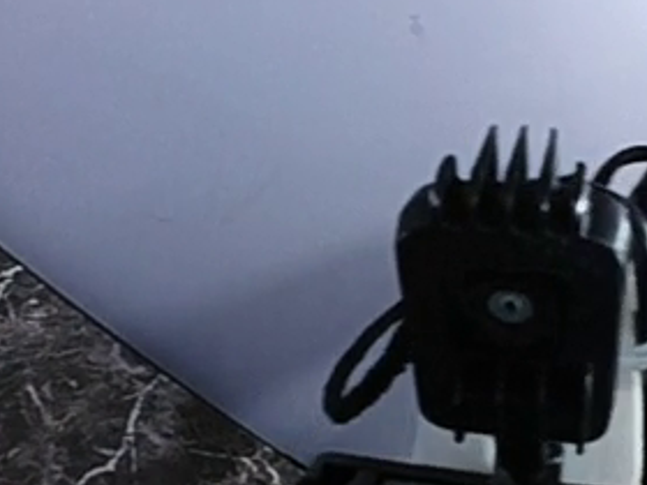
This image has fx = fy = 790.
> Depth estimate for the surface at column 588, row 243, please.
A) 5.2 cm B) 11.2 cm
B
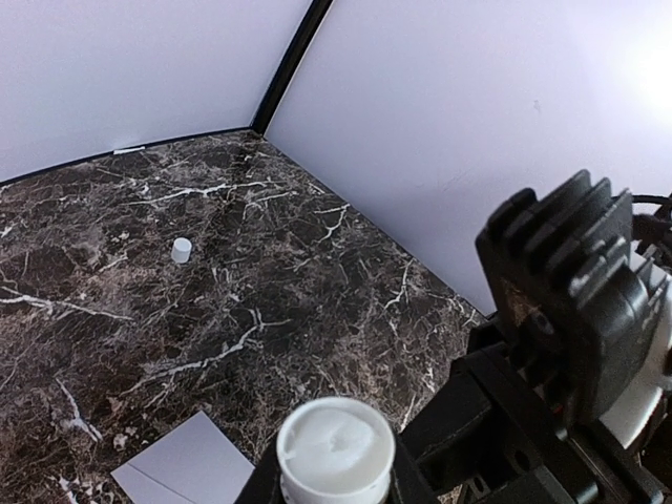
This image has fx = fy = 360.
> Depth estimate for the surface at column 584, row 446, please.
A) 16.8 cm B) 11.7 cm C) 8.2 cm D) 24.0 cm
C
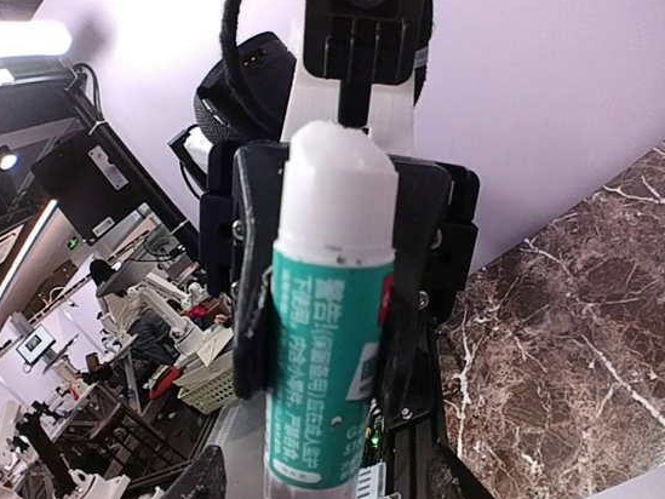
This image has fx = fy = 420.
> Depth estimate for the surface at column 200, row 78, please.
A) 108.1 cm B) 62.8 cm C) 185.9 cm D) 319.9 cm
B
